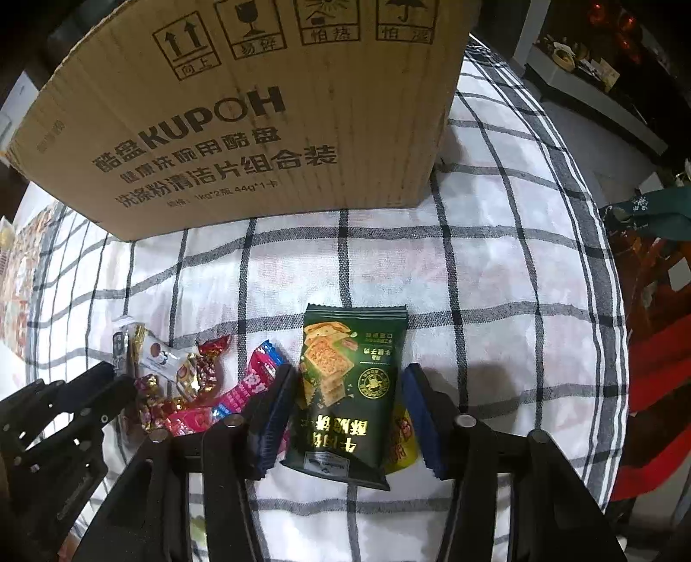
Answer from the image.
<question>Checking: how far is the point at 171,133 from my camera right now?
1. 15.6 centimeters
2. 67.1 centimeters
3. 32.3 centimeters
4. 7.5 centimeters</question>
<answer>4.</answer>
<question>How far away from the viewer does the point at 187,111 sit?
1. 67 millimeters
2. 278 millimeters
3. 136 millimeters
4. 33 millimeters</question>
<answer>1.</answer>
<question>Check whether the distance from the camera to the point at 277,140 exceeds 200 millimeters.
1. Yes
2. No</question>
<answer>2.</answer>
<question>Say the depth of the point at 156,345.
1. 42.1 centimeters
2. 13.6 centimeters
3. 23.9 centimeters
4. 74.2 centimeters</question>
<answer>2.</answer>
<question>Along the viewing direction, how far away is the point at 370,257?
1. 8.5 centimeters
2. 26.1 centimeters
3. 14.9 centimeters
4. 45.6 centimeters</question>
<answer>3.</answer>
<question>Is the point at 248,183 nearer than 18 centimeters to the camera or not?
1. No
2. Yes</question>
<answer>2.</answer>
